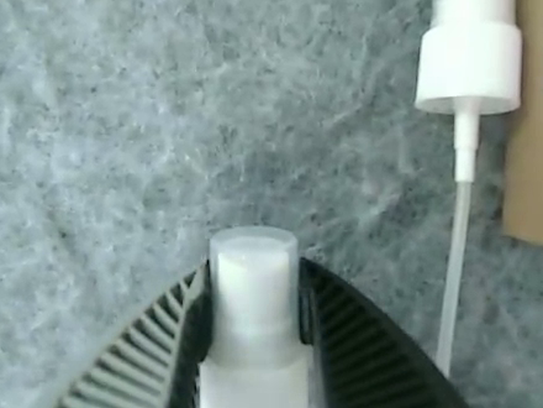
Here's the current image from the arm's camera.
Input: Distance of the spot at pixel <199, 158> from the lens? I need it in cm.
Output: 13.4 cm.
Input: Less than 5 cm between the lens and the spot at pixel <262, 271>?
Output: No.
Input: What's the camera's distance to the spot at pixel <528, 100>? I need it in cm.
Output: 12.1 cm.
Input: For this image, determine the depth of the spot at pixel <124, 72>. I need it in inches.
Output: 5.3 in.
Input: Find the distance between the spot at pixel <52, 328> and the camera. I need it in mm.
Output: 136 mm.
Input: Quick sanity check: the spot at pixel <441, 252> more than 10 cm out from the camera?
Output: Yes.
